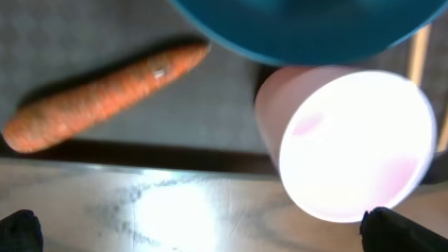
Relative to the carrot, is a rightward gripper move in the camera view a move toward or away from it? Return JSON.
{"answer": "away from"}
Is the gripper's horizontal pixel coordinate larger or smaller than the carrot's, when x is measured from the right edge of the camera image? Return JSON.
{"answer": "smaller"}
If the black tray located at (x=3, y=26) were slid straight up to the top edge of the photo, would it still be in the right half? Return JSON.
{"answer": "no"}
